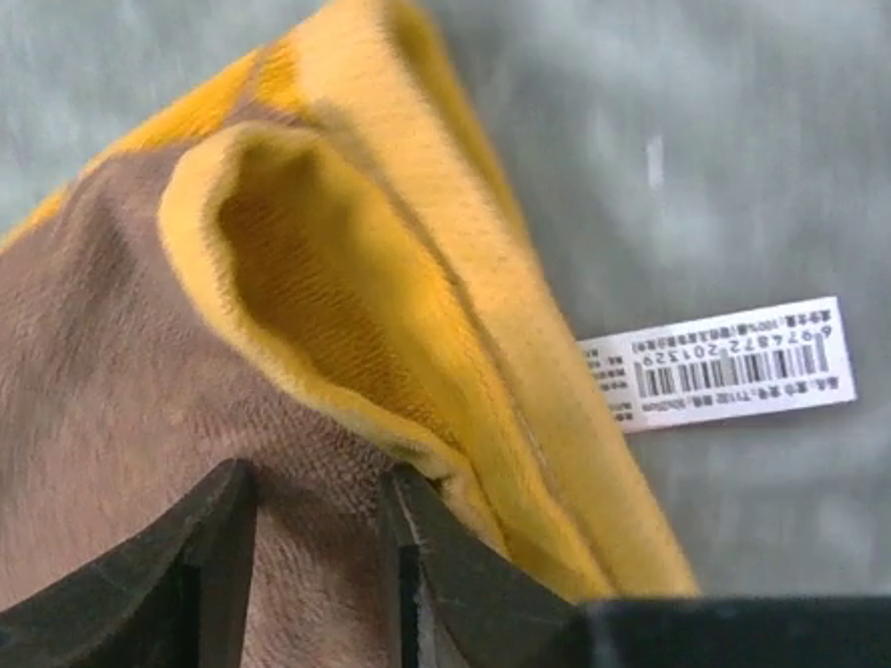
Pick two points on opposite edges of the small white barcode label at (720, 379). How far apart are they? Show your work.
Actual span ≈ 1.6 cm
Opposite edges: (709, 317), (727, 418)
Span in the image = √((727 - 709)² + (418 - 317)²) = 103 px
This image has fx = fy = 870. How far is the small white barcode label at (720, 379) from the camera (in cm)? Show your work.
Depth = focal length × actual span / span in the image = 870 × 1.6 / 103 = 13.5 cm
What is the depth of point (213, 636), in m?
0.109
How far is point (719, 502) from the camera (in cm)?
13.5
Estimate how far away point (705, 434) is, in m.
0.134
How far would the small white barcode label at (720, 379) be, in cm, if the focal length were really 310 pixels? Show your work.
Depth = focal length × actual span / span in the image = 310 × 1.6 / 103 = 4.8 cm
